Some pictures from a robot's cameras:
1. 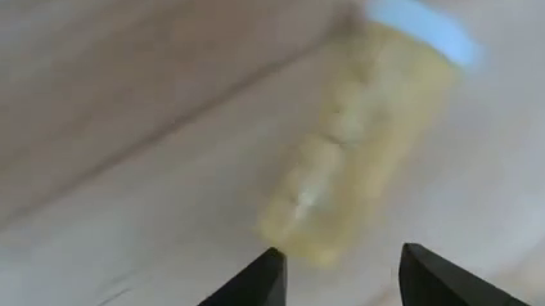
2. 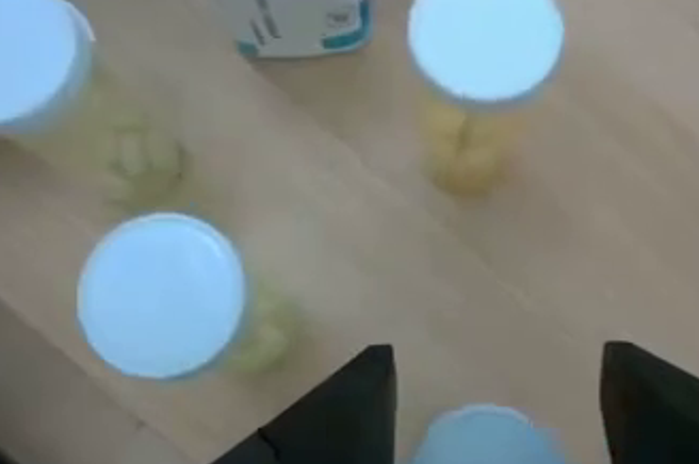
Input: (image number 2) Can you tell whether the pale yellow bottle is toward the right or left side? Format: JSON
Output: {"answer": "left"}
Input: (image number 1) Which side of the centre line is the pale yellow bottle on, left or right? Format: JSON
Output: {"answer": "right"}
